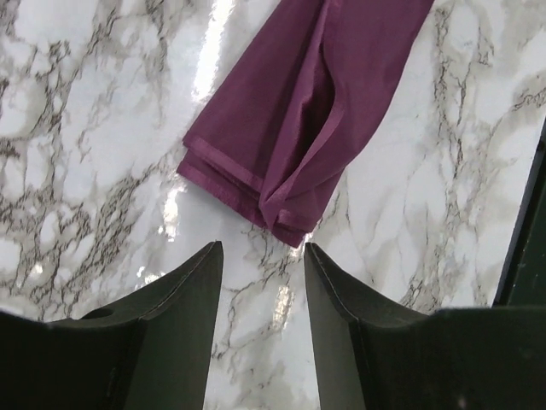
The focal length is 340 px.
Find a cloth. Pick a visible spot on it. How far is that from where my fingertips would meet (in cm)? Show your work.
Where the fingertips would meet: at (260, 251), depth ≈ 14.9 cm
Cloth: at (302, 102), depth ≈ 20.2 cm
Ahead = object depth − fingertip depth = 20.2 − 14.9 = 5.3 cm
Right of the fingertips ≈ 2.3 cm
Down from the fingertips ≈ -8.3 cm
Straight-line distance = √(ahead² + right² + down²) = √(5.3² + 2.3² + (-8.3)²) = 10.1 cm
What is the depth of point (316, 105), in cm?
20.3
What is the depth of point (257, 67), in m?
0.211
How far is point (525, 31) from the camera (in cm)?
25.9
